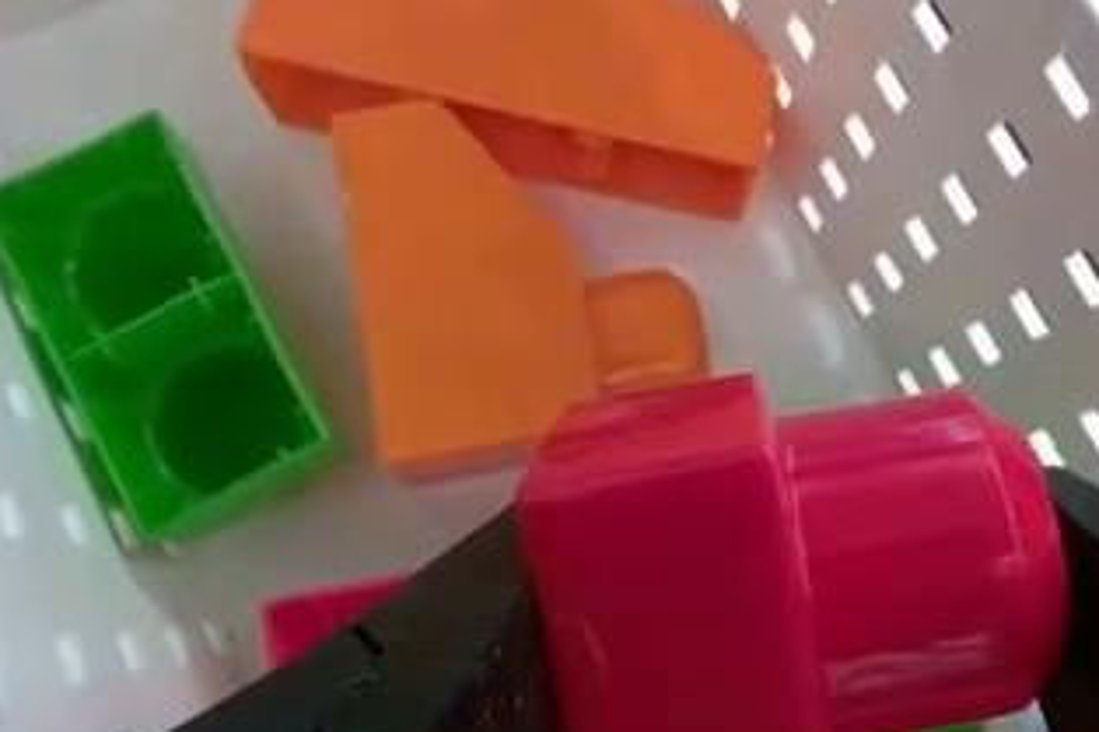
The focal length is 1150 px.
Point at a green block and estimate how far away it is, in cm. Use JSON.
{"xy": [201, 429], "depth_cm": 19.0}
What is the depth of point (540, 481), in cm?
8.4
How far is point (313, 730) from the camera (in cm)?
6.1
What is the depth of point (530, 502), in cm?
8.2
